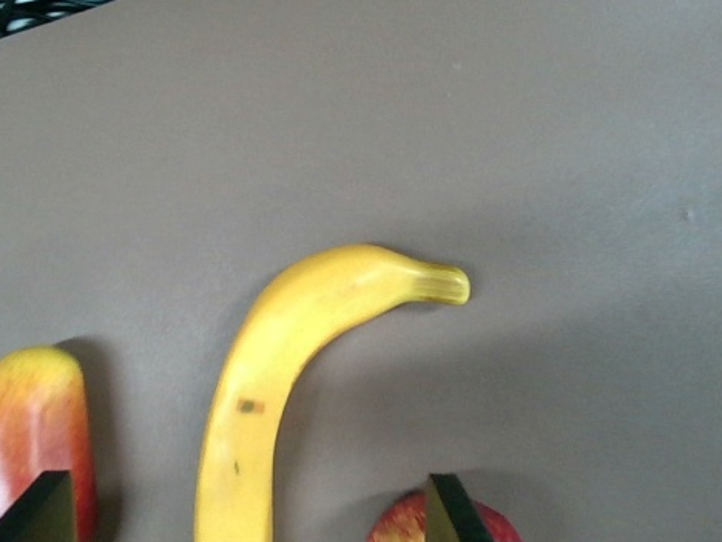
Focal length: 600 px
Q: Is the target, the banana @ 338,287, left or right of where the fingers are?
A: right
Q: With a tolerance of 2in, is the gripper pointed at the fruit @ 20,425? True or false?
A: false
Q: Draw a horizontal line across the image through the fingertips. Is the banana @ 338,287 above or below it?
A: above
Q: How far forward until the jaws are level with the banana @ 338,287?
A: 9.9cm
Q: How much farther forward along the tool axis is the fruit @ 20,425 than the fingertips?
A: 9.0cm
